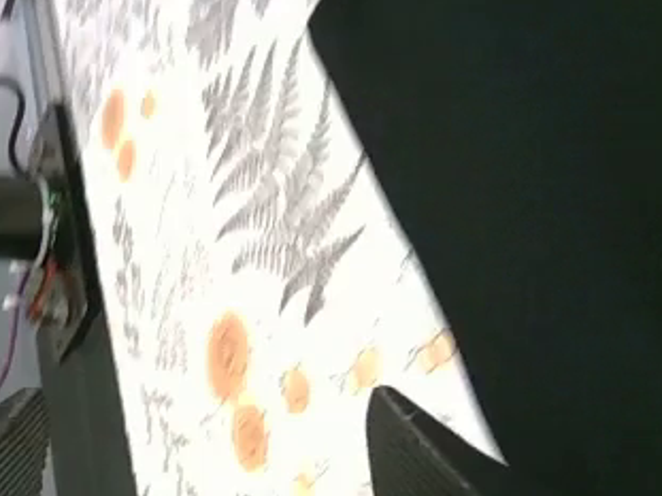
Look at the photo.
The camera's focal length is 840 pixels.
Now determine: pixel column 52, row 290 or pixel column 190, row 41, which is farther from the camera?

pixel column 52, row 290

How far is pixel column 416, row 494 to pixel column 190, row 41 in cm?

35.7

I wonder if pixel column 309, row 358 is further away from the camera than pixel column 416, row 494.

yes

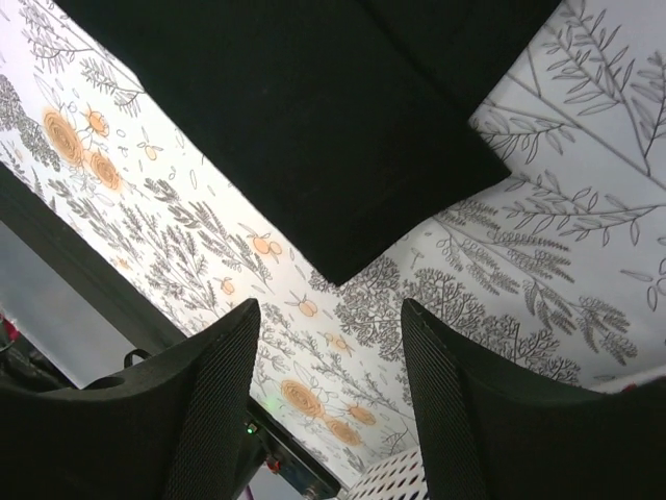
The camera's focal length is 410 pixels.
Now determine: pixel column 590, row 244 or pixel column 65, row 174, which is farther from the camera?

pixel column 65, row 174

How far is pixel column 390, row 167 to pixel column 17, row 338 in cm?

105.5

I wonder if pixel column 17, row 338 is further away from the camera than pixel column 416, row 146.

yes

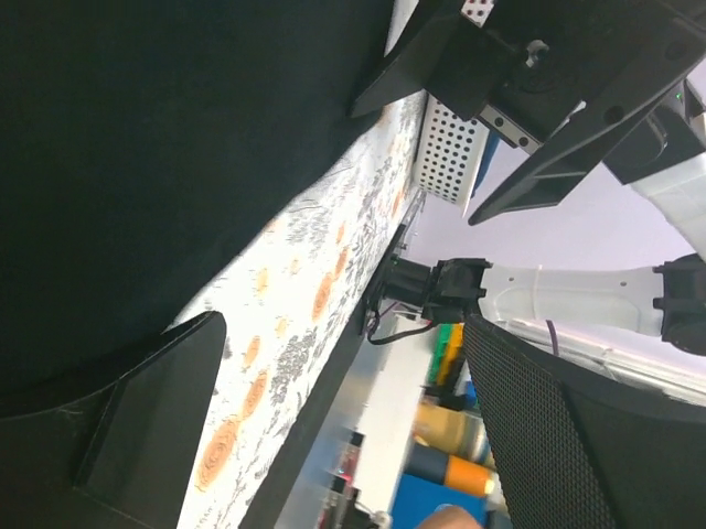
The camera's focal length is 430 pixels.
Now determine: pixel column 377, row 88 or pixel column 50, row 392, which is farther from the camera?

pixel column 377, row 88

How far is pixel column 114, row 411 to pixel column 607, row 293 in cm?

52.5

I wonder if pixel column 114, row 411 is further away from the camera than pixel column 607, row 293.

no

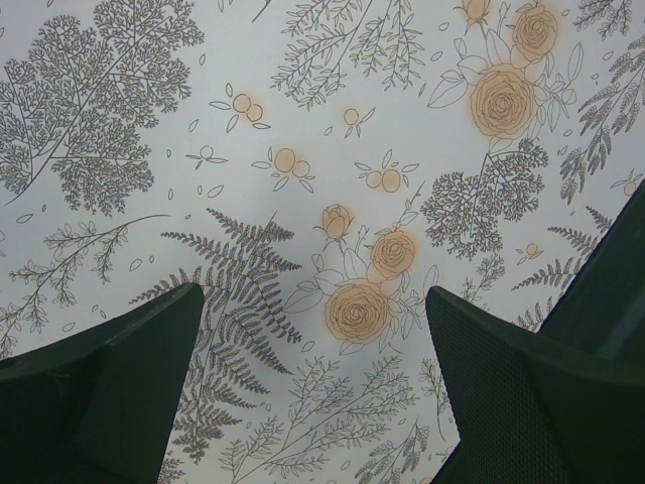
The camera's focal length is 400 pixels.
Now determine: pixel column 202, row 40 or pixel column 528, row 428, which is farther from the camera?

pixel column 202, row 40

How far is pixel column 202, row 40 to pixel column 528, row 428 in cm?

20.9

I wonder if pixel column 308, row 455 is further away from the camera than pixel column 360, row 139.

yes

